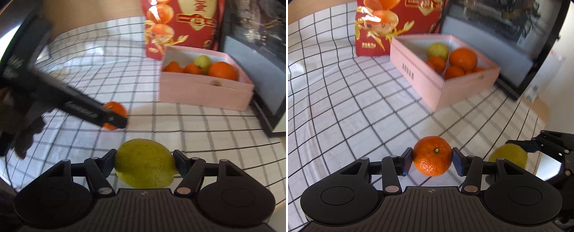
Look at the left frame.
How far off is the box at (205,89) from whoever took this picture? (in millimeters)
225 mm
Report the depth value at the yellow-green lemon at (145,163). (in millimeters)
100 mm
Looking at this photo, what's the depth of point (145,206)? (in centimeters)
4.6 cm
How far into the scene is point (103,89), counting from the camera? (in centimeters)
32.4 cm
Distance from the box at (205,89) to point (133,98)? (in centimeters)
15.0 cm
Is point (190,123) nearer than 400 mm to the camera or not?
yes
